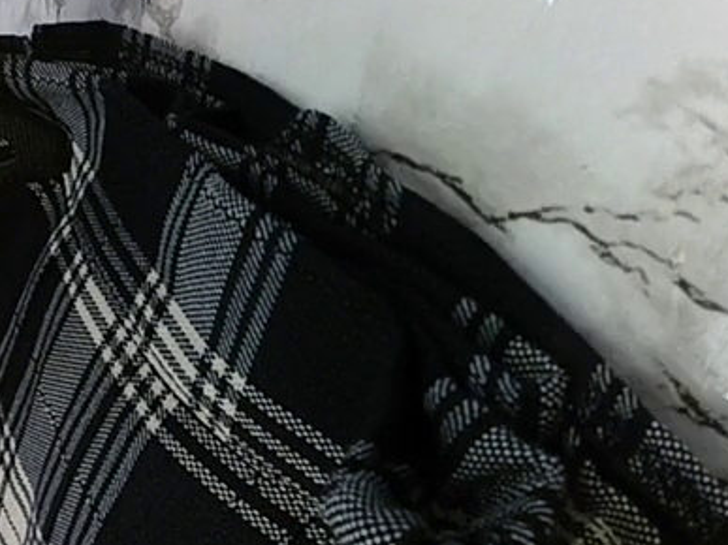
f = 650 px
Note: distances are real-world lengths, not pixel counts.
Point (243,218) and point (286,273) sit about 15mm from each other.
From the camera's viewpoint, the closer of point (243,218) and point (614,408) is point (614,408).
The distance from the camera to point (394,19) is 122mm.
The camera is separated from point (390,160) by 124mm.
